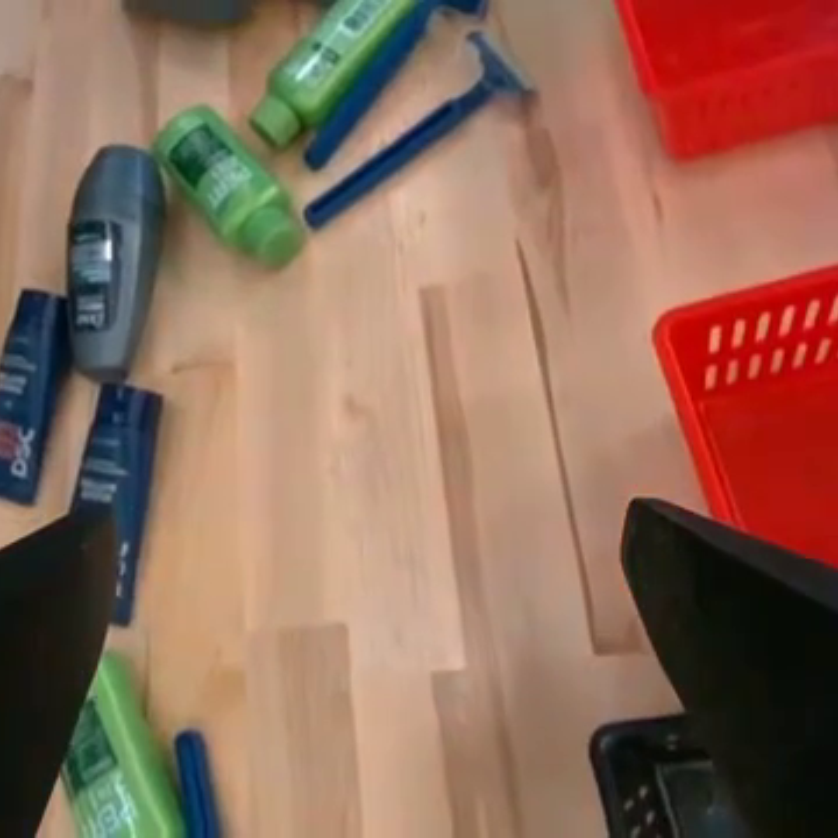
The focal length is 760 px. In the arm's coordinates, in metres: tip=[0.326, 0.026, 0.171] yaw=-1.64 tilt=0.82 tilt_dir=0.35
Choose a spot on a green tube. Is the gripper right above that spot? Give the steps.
Green tube: at (105, 794)
Going straight down, the gripper lands at: (552, 645)
Offset right in the image ≈ -0.160 m
Offset up in the image ≈ -0.051 m
Image right, in the arm's axes = (cos(yaw), sin(yaw)) = (cos(-1.64), sin(-1.64)) = (-0.069, -0.998)
Image up, in the arm's axes = (-sin(yaw), cos(yaw)) = (0.998, -0.069)
Move = offset right × image right + offset up × image up = -0.160 × (-0.069, -0.998) + (-0.051) × (0.998, -0.069) = (-0.040, 0.163) m
New position = tip + move = (0.326, 0.026) + (-0.040, 0.163) = (0.286, 0.189) m
Distance to move = √((-0.040)² + 0.163²) = 0.168 m
Lined up (within 0.02 m)? 0.168 ≥ 0.02, so no
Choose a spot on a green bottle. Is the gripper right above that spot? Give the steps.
Green bottle: at (219, 175)
Going straight down, the gripper lands at: (552, 645)
Offset right in the image ≈ -0.124 m
Offset up in the image ≈ 0.211 m
Image right, in the arm's axes = (cos(yaw), sin(yaw)) = (cos(-1.64), sin(-1.64)) = (-0.069, -0.998)
Image up, in the arm's axes = (-sin(yaw), cos(yaw)) = (0.998, -0.069)
Move = offset right × image right + offset up × image up = -0.124 × (-0.069, -0.998) + 0.211 × (0.998, -0.069) = (0.219, 0.109) m
New position = tip + move = (0.326, 0.026) + (0.219, 0.109) = (0.545, 0.135) m
Distance to move = √(0.219² + 0.109²) = 0.245 m
Lined up (within 0.02 m)? 0.245 ≥ 0.02, so no
